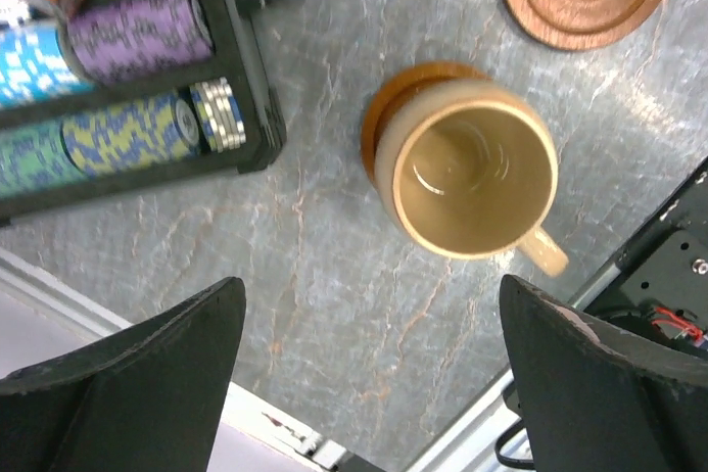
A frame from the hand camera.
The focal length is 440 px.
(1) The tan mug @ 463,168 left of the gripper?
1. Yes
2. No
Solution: 2. No
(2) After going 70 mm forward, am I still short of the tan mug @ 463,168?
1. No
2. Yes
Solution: 2. Yes
